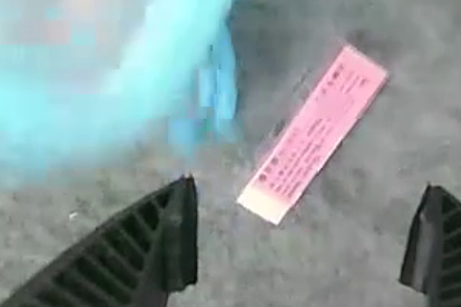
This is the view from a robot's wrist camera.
width across the small pink strip = 1.7 cm
the small pink strip max extent = 6.0 cm
